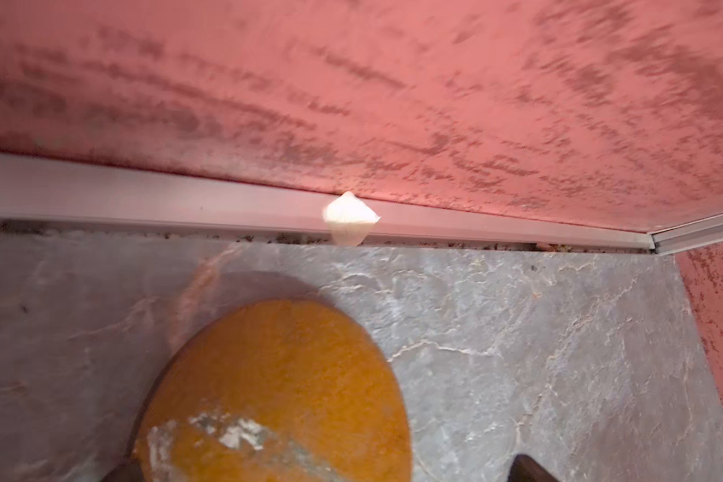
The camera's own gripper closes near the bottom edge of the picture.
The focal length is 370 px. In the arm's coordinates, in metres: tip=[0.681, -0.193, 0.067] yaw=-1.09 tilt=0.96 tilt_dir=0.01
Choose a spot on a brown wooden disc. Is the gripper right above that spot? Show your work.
Brown wooden disc: at (272, 435)
Where the gripper would land: (259, 465)
Offset right in the picture ≈ 0.004 m
Offset up in the picture ≈ 0.008 m
Picture right, in the arm's axes = (cos(yaw), sin(yaw)) = (cos(-1.09), sin(-1.09)) = (0.462, -0.887)
Picture up, in the arm's axes = (-sin(yaw), cos(yaw)) = (0.887, 0.462)
Move = offset right * picture right + offset up * picture up = 0.004 * (0.462, -0.887) + 0.008 * (0.887, 0.462) = (0.009, 0.000) m
Goal = tip + move = (0.681, -0.193) + (0.009, 0.000) = (0.690, -0.193) m
Length of the move = sqrt(0.009^2 + 0.000^2) = 0.009 m
Lined up (within 0.02 m)? 0.009 < 0.02, so yes
